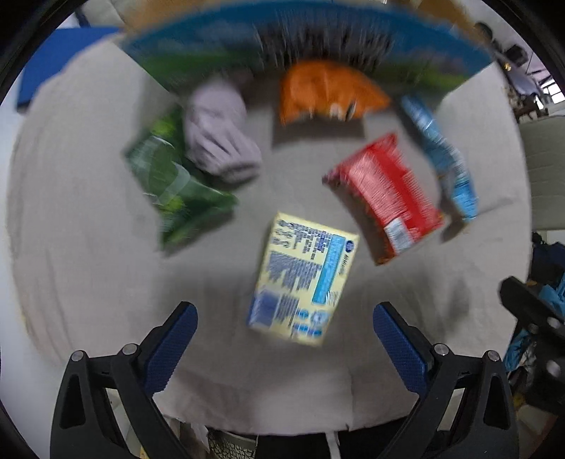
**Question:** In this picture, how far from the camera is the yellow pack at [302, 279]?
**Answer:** Estimated at 165 millimeters.

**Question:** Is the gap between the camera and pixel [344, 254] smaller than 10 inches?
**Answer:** Yes

